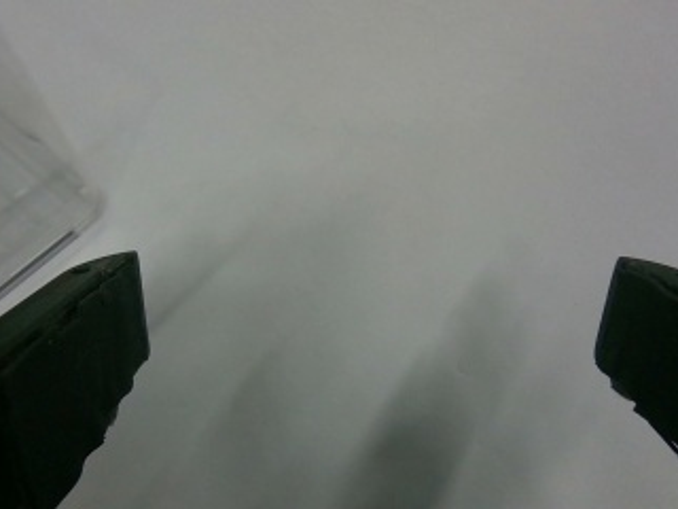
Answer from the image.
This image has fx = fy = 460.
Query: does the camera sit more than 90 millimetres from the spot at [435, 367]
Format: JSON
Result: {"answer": true}
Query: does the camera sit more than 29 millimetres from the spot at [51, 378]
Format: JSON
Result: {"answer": true}
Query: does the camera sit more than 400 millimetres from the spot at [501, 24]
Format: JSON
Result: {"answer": false}
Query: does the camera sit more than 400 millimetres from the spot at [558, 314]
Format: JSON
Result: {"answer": false}
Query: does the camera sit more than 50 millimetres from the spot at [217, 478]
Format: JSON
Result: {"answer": true}
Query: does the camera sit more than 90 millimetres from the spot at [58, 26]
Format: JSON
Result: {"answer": true}
